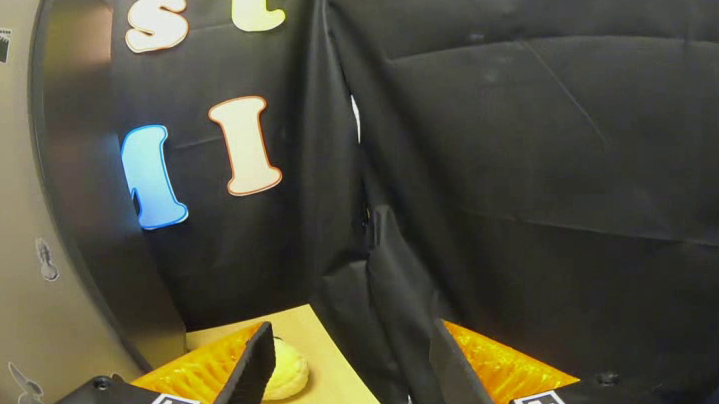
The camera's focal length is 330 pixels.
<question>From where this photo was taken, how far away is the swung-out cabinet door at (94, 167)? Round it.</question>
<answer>Roughly 34 centimeters</answer>
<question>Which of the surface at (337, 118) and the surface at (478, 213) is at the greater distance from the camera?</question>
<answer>The surface at (337, 118)</answer>
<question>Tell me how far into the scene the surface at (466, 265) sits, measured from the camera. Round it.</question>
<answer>Roughly 69 centimeters</answer>
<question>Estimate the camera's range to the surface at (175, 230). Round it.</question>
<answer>Roughly 77 centimeters</answer>
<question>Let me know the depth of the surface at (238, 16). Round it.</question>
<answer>Roughly 77 centimeters</answer>
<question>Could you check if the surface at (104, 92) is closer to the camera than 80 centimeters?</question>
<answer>Yes</answer>
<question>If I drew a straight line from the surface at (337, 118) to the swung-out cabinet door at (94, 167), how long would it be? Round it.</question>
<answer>Roughly 67 centimeters</answer>
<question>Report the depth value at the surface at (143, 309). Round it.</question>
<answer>Roughly 41 centimeters</answer>
